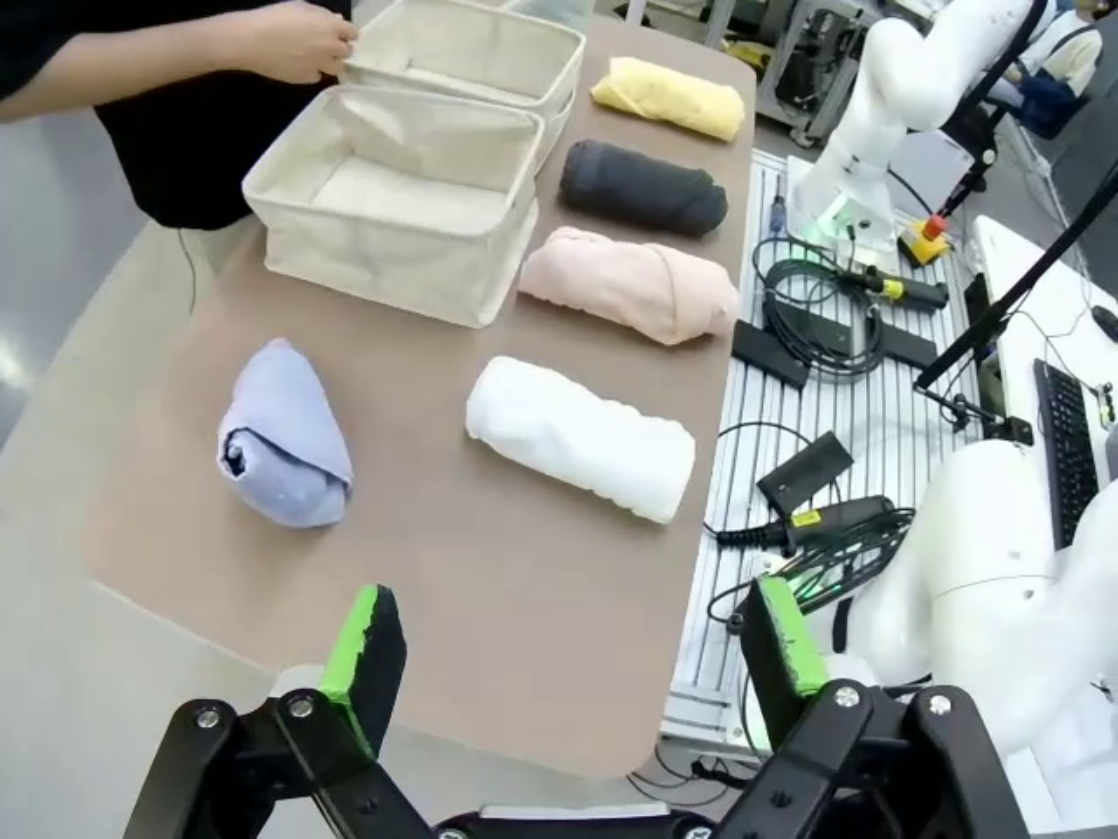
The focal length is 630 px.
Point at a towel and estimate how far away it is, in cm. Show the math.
Location: (537, 418)
Edges: (473, 391), (687, 481)
Size in pixels = √((687 − 473)² + (481 − 391)²) = 232 px
True size ≈ 20.6 cm
Depth = focal length × true size ÷ size in pixels = 630 × 20.6 ÷ 232 = 55.9 cm
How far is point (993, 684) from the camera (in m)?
0.341
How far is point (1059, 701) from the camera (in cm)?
31.0
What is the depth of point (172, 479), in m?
0.543
